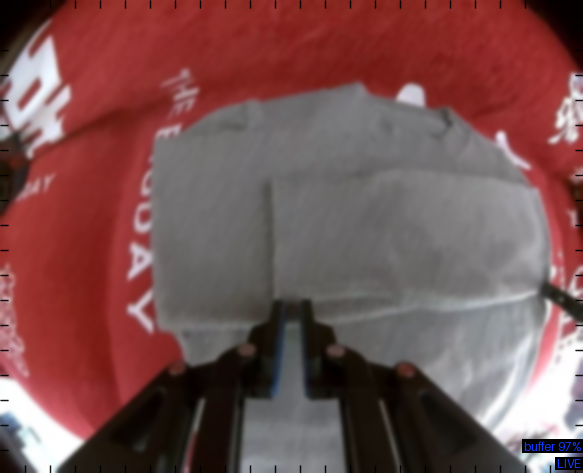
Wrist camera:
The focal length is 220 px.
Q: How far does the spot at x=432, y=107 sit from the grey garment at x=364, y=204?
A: ~19.9 centimeters
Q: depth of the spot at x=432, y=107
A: ~20.2 centimeters
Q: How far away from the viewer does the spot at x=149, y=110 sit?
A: ~18.3 centimeters
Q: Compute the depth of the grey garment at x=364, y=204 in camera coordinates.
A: ~15.5 centimeters
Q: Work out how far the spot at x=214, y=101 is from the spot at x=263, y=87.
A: ~5.1 centimeters
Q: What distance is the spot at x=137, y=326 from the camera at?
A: ~14.0 centimeters
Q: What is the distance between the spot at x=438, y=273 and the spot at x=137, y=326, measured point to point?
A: ~24.0 centimeters
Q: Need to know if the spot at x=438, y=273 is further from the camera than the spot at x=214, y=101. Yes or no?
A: no
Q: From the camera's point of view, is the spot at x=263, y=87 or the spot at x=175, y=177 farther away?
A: the spot at x=263, y=87
